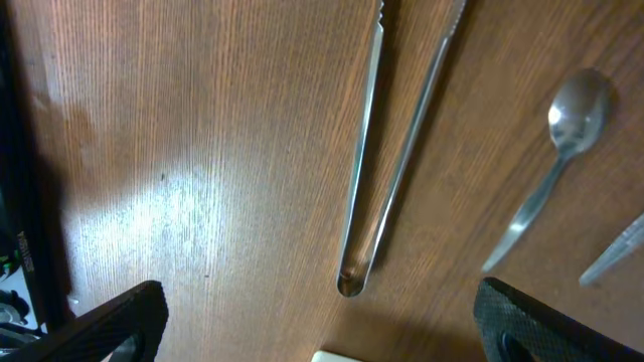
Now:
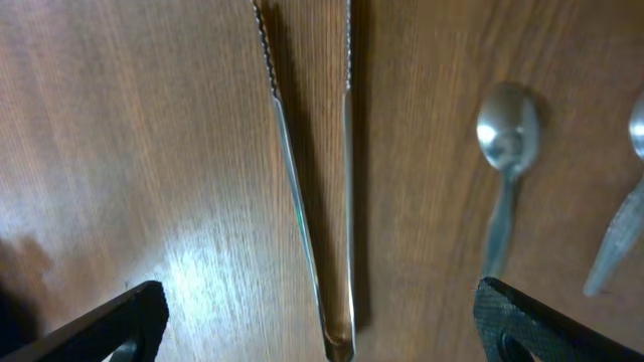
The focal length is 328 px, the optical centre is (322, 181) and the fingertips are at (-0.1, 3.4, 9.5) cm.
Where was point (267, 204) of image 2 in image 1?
[327, 129]
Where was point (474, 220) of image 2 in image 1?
[510, 193]
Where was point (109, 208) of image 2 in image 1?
[170, 94]
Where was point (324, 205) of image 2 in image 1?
[382, 143]
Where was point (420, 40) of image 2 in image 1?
[529, 6]
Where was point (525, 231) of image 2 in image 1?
[552, 213]
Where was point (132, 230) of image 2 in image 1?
[186, 124]
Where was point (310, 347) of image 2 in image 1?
[318, 274]
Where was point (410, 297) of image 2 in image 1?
[426, 250]
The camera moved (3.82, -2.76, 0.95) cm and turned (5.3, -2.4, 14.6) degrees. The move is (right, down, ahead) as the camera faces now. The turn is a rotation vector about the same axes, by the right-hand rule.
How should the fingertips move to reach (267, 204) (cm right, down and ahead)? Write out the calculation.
In image 1: (327, 129)
Lens distortion: small
Corrected for the turn = (327, 129) rotated by (-5.3, 2.4, -14.6) degrees = (331, 158)
Shift in x = 331 - 267 = 64 px
Pixels from centre = 331 - 322 = 9 px
Depth = (focal length * move right - pixels from centre * move ahead) / shift = (328 * 3.82 - 9 * 0.95) / 64 = (1252.96 - 8.55) / 64 = 1244.41 / 64 = 19.4 cm
Right of the camera = (x - centre x) * depth / focal length = (267 - 322) * 19.4 / 328 = -3.3 cm
Down from the camera = (y - centre y) * depth / focal length = (204 - 181) * 19.4 / 328 = 1.4 cm
From the fingertips = (right, down, depth) - fingertips = (-3.3, 1.4, 19.4) - (-0.1, 3.4, 9.5) = (-3.2, -2.0, 9.9) cm
Would the fingertips close on that exact spot? no
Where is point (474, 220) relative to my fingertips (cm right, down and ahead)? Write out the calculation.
In image 1: (510, 193)
Lens distortion: small
Corrected for the turn = (510, 193) rotated by (-5.3, 2.4, -14.6) degrees = (529, 173)
Shift in x = 529 - 474 = 55 px
Pixels from centre = 529 - 322 = 207 px
Depth = (focal length * move right - pixels from centre * move ahead) / shift = (328 * 3.82 - 207 * 0.95) / 55 = (1252.96 - 196.65) / 55 = 1056.31 / 55 = 19.2 cm
Right of the camera = (x - centre x) * depth / focal length = (474 - 322) * 19.2 / 328 = 8.9 cm
Down from the camera = (y - centre y) * depth / focal length = (220 - 181) * 19.2 / 328 = 2.3 cm
From the fingertips = (right, down, depth) - fingertips = (8.9, 2.3, 19.2) - (-0.1, 3.4, 9.5) = (9.0, -1.1, 9.7) cm
Would the fingertips close on that exact spot? no
